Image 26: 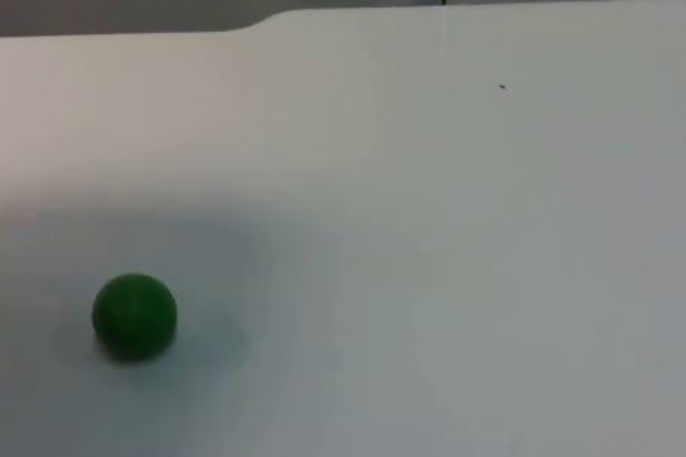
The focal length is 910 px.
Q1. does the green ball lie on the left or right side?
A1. left

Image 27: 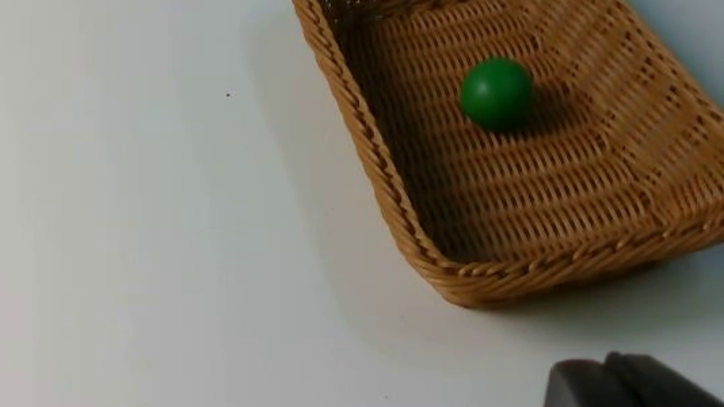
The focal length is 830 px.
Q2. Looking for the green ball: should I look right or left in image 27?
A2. right

